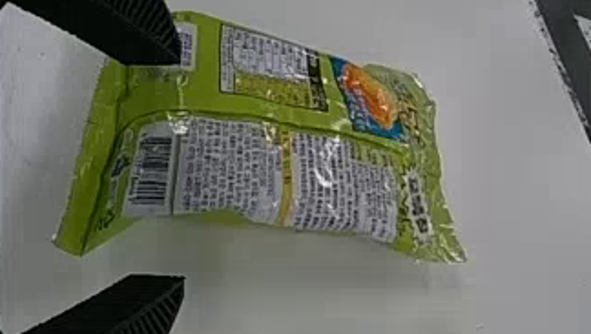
How far does the point at 88,223 lie from the point of view of this shot (centimeters)? No need to be exact.
Answer: About 21 cm
How far does the point at 223,55 lie from the point of view of this shot (centimeters)? No need to be exact.
Answer: About 24 cm
How far does the point at 345,13 lie from the point of view of this shot (centimeters)? No need to be exact.
Answer: About 38 cm
How far does the point at 522,283 lie from the point of view of this shot (centimeters)? No need to be exact.
Answer: About 30 cm
How far does the point at 363,276 lie from the point of view of this shot (centimeters)? No need to be exact.
Answer: About 26 cm
